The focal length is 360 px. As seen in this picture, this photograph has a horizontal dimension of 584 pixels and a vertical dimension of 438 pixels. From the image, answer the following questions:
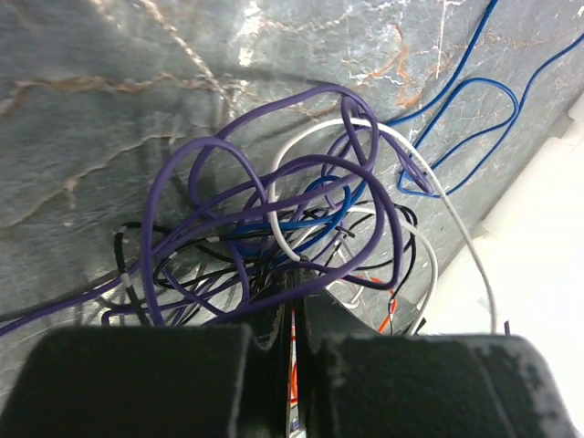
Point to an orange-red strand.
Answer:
(295, 376)

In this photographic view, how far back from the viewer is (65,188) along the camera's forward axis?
0.235 feet

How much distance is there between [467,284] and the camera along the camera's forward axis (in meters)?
0.353

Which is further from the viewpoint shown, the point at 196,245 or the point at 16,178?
the point at 196,245

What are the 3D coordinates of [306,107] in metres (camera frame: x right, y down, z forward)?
(0.002, -0.032, 0.101)

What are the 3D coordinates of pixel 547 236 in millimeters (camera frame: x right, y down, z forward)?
(225, 15, 320)

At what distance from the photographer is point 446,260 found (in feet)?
1.207

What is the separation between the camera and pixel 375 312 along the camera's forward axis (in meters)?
0.309

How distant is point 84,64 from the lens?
6.1cm

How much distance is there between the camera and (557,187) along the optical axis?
0.298m

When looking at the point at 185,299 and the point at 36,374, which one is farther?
the point at 185,299

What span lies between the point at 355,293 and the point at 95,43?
20.7 cm

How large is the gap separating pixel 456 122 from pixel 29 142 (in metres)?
0.170

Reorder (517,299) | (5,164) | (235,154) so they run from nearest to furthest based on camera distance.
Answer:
(5,164) < (235,154) < (517,299)

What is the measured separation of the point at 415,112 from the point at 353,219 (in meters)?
0.053

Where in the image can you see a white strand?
(442, 192)

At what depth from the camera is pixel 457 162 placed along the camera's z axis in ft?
0.688

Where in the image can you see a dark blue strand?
[475,79]

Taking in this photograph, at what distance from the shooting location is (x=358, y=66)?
10.5cm

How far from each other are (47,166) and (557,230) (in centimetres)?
37.6
